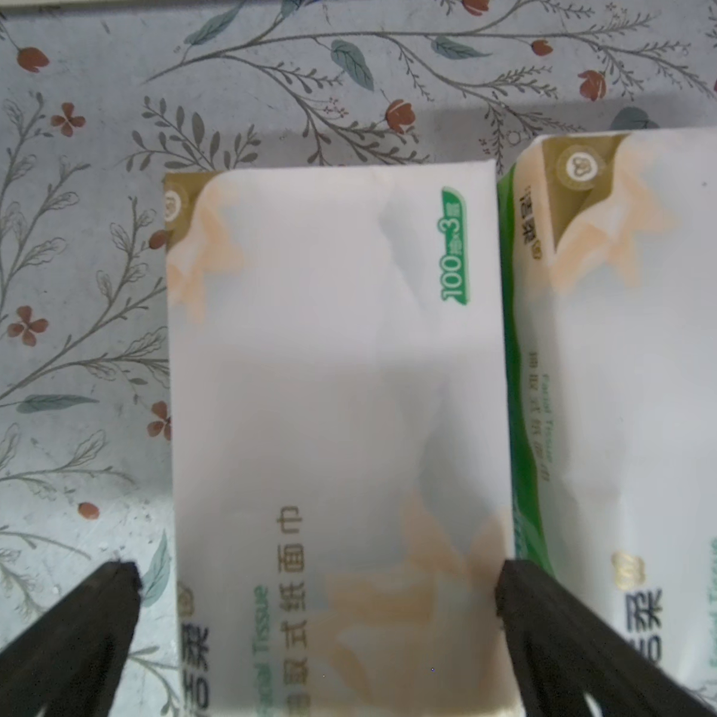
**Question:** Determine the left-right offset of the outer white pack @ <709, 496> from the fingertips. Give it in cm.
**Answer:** 8.6 centimeters right.

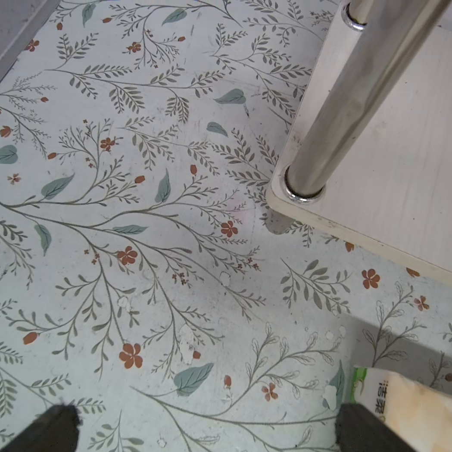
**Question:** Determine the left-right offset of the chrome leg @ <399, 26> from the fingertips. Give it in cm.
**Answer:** 6.2 centimeters right.

